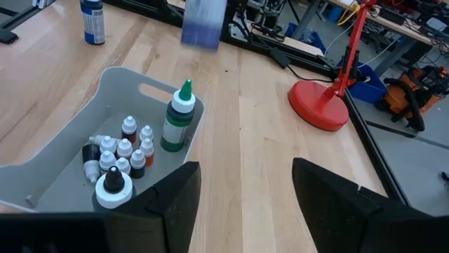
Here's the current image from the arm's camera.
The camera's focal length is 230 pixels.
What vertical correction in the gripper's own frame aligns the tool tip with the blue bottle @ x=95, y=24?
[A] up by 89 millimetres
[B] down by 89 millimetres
[A]
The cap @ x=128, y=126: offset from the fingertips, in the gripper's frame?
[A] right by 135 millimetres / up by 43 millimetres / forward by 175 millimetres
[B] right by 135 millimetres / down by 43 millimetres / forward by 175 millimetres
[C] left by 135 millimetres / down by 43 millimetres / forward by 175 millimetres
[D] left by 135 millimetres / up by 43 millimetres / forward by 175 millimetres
[C]
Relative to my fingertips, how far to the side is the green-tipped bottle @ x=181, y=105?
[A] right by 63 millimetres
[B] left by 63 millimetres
[B]
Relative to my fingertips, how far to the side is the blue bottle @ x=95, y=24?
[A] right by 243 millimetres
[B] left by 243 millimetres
[B]
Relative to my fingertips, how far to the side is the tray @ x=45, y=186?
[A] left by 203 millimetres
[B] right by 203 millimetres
[A]
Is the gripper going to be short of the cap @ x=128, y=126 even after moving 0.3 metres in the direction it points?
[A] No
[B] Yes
[A]
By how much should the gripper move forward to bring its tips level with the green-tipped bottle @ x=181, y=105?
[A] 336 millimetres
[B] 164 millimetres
[B]
